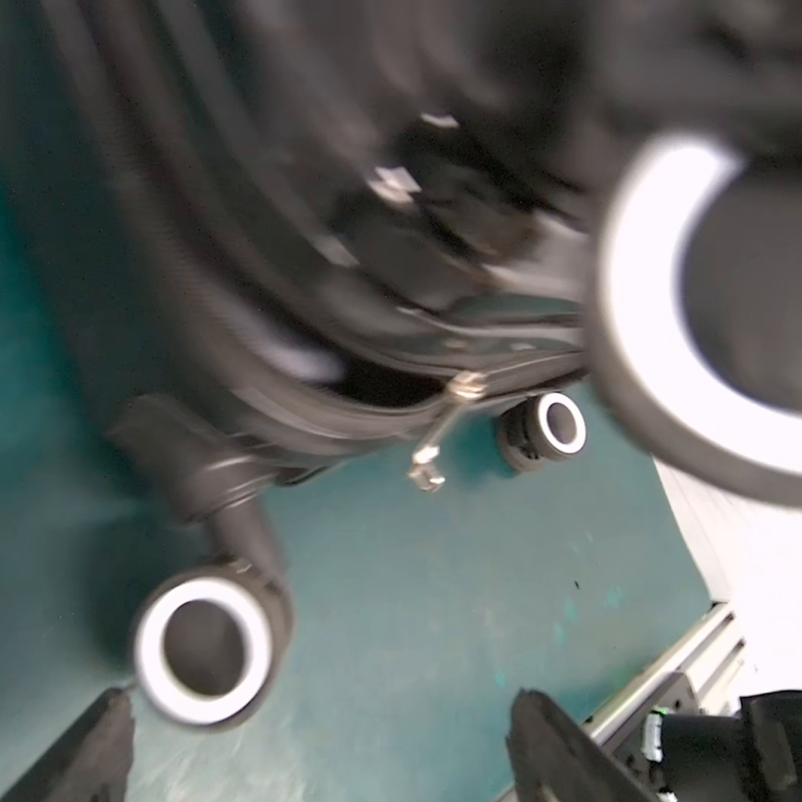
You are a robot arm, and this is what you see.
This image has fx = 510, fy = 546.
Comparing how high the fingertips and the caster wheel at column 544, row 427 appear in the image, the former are lower.
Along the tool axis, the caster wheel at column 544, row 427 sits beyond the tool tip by 0.280 metres.
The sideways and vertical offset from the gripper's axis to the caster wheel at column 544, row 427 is 0.163 metres right and 0.074 metres down.
